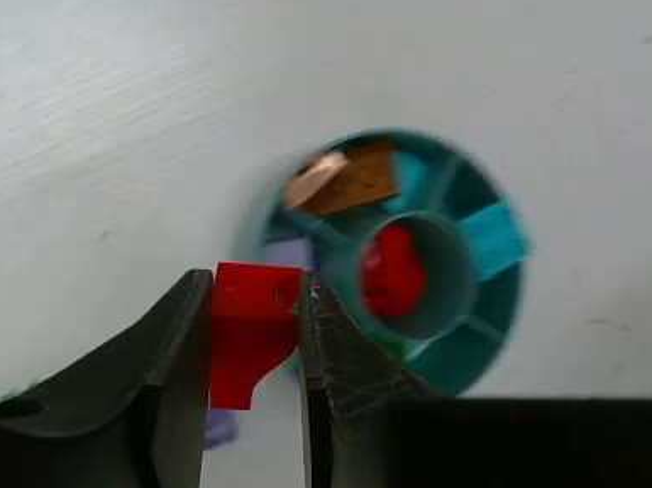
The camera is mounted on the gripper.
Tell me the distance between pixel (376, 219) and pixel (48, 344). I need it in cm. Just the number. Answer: 20.9
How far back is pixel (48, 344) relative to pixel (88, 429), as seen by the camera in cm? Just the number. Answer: 32.4
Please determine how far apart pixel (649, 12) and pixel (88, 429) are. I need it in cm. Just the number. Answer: 54.6
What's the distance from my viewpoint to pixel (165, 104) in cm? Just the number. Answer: 39.9
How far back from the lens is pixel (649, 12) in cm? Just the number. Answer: 50.0
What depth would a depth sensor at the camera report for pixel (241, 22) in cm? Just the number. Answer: 41.1
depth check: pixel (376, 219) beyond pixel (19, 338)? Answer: No.
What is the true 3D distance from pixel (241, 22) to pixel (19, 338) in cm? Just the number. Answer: 23.4
